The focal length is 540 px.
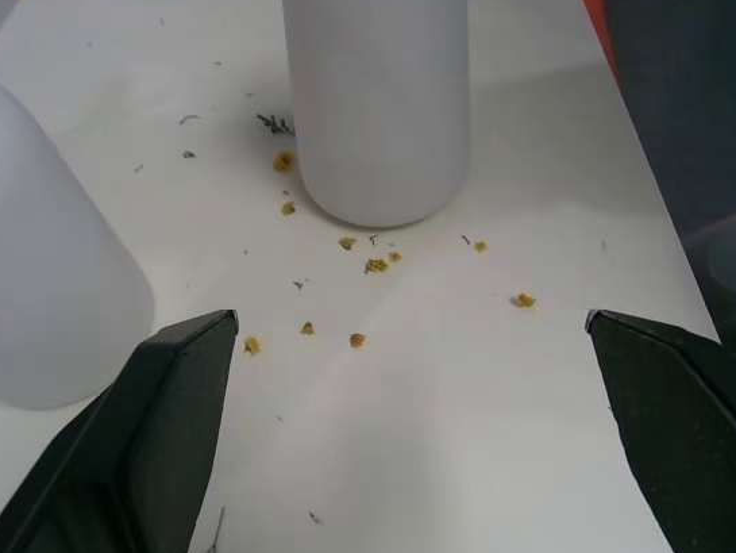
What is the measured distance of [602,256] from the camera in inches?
8.93

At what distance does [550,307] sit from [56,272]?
0.18 metres

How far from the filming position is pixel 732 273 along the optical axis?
1.142ft

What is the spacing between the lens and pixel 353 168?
0.21 meters

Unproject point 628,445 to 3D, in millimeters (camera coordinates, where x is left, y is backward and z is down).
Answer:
(-45, -90, 29)

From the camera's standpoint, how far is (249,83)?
1.004 ft

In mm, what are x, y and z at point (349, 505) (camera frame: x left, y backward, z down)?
(6, -174, 76)

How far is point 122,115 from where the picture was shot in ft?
0.97

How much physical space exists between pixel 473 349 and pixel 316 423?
0.216 ft

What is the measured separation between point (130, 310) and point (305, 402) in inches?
3.03

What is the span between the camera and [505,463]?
0.18 metres

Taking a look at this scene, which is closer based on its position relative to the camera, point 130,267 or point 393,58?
point 393,58

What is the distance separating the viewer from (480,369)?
0.20m

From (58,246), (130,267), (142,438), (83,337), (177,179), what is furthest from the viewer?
(177,179)

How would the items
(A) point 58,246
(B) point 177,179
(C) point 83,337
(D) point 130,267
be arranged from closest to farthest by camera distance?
(A) point 58,246, (C) point 83,337, (D) point 130,267, (B) point 177,179

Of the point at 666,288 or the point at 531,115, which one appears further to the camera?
the point at 531,115

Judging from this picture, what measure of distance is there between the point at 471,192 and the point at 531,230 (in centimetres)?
3.3

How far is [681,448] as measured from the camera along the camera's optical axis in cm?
7.5

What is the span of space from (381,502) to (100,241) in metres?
0.13

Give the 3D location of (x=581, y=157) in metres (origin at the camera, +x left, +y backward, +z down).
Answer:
(-0.103, -0.260, -0.058)

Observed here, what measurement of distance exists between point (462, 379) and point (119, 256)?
13.7cm

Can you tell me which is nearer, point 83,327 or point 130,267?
point 83,327

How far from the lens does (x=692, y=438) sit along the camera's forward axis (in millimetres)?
73
